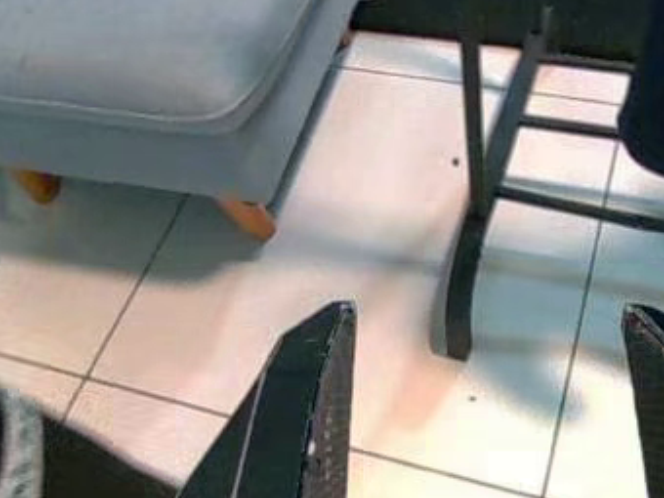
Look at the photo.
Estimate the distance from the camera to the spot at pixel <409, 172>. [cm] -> Approx. 105.3 cm
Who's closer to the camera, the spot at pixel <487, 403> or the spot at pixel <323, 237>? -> The spot at pixel <487, 403>
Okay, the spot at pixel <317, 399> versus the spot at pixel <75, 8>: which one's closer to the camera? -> The spot at pixel <317, 399>
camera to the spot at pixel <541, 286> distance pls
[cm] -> Approx. 91.8 cm
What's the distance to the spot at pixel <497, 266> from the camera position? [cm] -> Approx. 94.6 cm
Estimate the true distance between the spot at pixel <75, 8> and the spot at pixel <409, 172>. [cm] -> Approx. 45.6 cm
